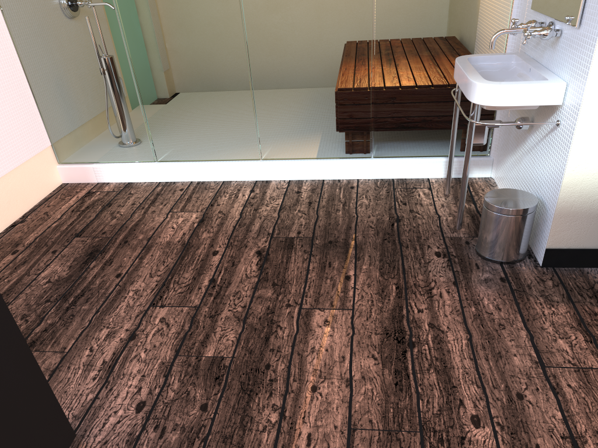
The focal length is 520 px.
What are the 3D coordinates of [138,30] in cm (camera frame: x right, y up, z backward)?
(-90, 120, -288)

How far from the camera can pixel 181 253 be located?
8.34 feet

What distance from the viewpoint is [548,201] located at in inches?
85.2

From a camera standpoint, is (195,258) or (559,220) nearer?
(559,220)

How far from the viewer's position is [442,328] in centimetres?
195

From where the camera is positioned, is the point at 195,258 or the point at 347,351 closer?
the point at 347,351

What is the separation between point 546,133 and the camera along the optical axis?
2192 mm

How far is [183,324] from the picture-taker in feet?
6.76

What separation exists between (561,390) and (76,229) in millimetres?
2440

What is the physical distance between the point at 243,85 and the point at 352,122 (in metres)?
0.66

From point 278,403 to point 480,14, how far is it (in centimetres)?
220

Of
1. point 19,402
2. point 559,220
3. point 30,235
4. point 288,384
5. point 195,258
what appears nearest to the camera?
point 19,402

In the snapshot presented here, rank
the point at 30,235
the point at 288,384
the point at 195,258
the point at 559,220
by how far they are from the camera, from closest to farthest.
the point at 288,384 → the point at 559,220 → the point at 195,258 → the point at 30,235

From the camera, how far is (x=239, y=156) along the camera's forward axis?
10.6 feet

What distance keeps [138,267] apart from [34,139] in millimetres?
1340

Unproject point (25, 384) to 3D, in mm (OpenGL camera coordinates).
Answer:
(-726, -373, -1376)

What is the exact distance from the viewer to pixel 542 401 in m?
1.62

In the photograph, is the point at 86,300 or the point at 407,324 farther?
the point at 86,300

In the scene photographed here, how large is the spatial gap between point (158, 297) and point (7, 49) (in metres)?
1.85

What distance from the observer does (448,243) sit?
2.47 metres

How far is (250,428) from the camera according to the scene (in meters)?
1.61

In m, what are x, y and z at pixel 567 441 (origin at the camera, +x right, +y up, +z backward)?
(0.78, -0.57, -1.50)

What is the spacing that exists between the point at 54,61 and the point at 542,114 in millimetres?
2652
